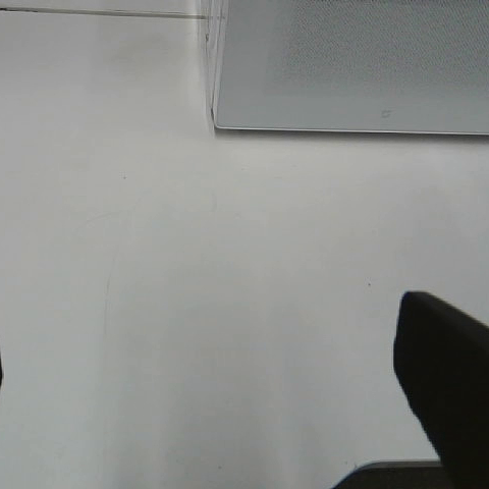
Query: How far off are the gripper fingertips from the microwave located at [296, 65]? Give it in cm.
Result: Approximately 41.9 cm
